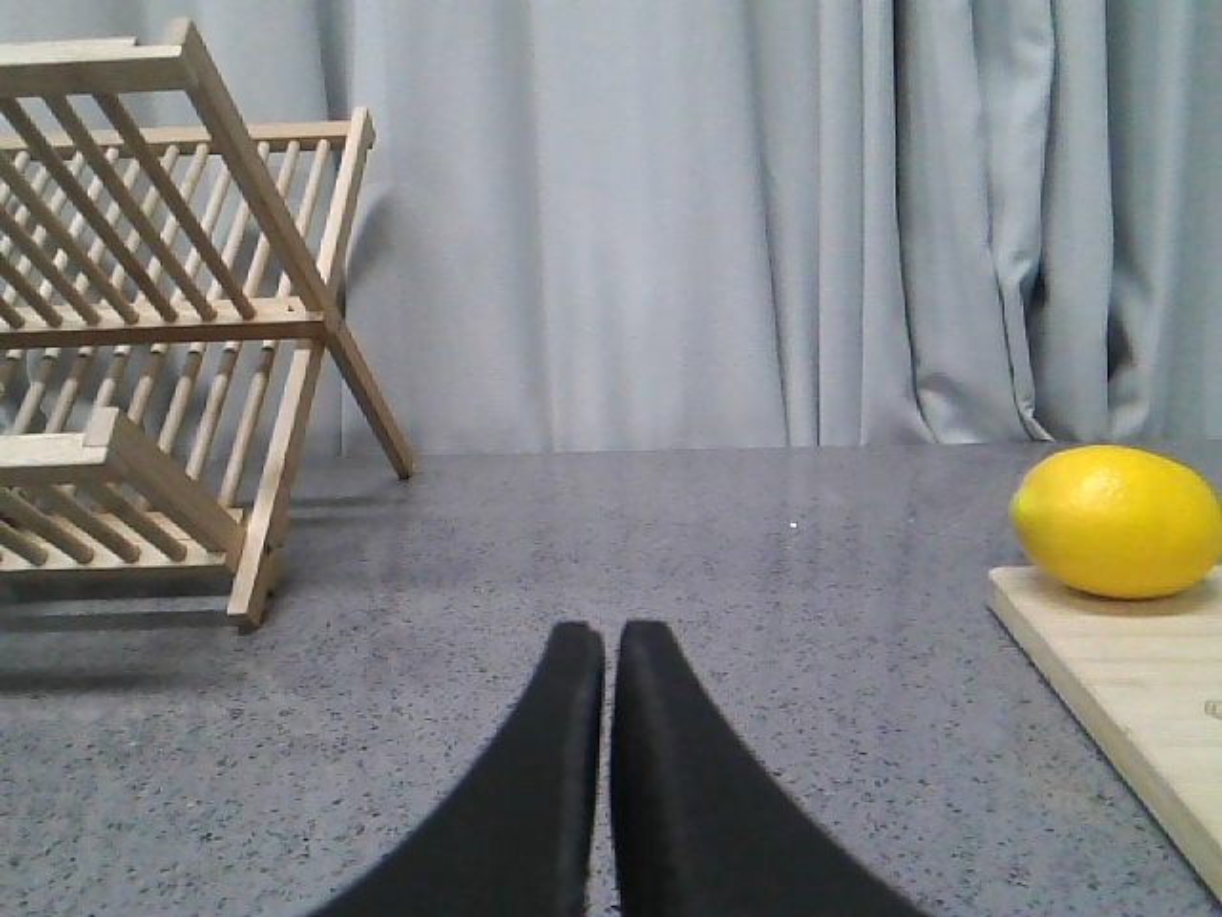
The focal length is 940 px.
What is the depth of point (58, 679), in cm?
42.0
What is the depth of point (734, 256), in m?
0.747
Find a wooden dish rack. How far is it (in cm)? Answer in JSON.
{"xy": [107, 430], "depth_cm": 35.6}
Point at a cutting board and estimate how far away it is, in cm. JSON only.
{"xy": [1135, 667], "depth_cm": 34.9}
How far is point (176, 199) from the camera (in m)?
0.462
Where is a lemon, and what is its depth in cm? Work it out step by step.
Position in the image: (1117, 520)
Edges: (1116, 446), (1116, 597)
Apparent size = 597 − 446 = 151 px
Actual size ≈ 6.3 cm
Depth = focal length × actual size / apparent size = 940 × 6.3 / 151 = 39.2 cm
